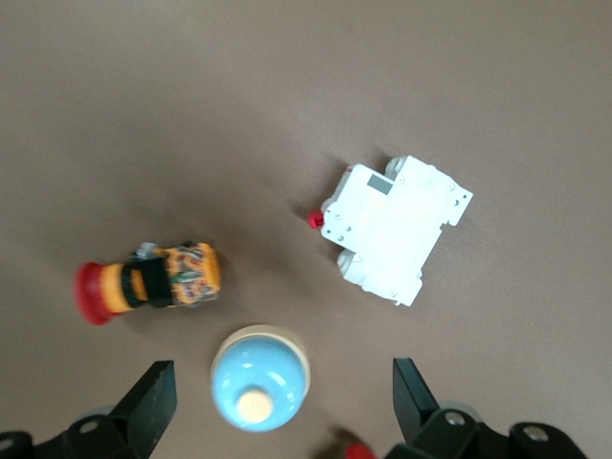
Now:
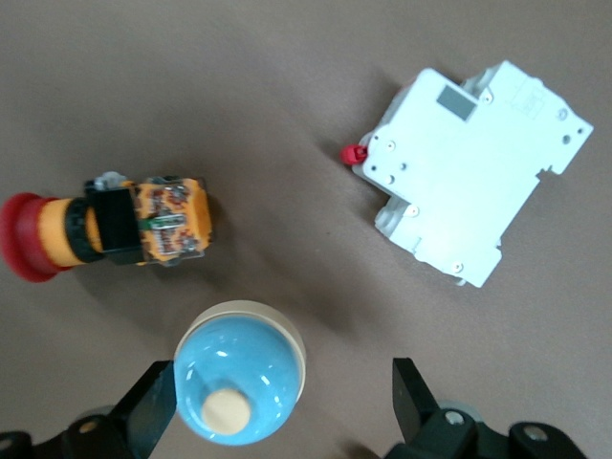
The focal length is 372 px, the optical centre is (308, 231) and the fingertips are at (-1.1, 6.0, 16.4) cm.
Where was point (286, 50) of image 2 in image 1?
[264, 145]
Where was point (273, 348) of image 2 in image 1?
[285, 358]
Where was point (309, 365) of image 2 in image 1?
[312, 369]
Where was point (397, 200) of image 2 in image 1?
[347, 250]
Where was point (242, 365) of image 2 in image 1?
[264, 372]
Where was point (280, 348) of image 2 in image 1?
[290, 358]
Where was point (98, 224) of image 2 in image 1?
[143, 281]
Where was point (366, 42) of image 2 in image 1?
[320, 135]
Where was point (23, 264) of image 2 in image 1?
[90, 312]
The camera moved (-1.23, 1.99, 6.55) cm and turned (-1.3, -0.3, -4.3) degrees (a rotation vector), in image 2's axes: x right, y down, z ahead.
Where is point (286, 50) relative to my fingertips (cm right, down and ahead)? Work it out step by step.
Match in image 1: (264, 145)
Lens distortion: small
With the camera's turn undone = (264, 145) rotated by (1.3, 0.3, 4.3) degrees = (273, 133)
Disparity in y = 133 − 50 = 83 px
Pixels from centre = 133 − 231 = -98 px
Depth = (focal length × move down − pixels from centre × move ahead) / disparity = (372 × 1.99 − (-98) × 6.55) / 83 = (740.28 − (-641.9)) / 83 = 1382.18 / 83 = 16.7 cm
Right of the camera = (x − centre x) × depth / focal length = (286 − 308) × 16.7 / 372 = -1.0 cm
Down from the camera = (y − centre y) × depth / focal length = (50 − 231) × 16.7 / 372 = -8.1 cm
Offset = (right, down, depth) − fingertips = (-1.0, -8.1, 16.7) − (-1.1, 6.0, 16.4) = (0.1, -14.1, 0.3) cm
If I closed now, would that point be between the fingertips? no
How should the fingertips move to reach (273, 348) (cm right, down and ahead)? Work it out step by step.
Match in image 1: (285, 358)
Lens distortion: small
With the camera's turn undone = (285, 358) rotated by (1.3, 0.3, 4.3) degrees = (278, 347)
Disparity in x = 278 − 273 = 5 px, too small to triangulate
Depth by eye ≈ 15.9 cm
Right of the camera = (x − centre x) × depth / focal length = (273 − 308) × 15.9 / 372 = -1.5 cm
Down from the camera = (y − centre y) × depth / focal length = (348 − 231) × 15.9 / 372 = 5.0 cm
Offset = (right, down, depth) − fingertips = (-1.5, 5.0, 15.9) − (-1.1, 6.0, 16.4) = (-0.4, -1.0, -0.5) cm
If I closed now, would that point be between the fingertips? yes
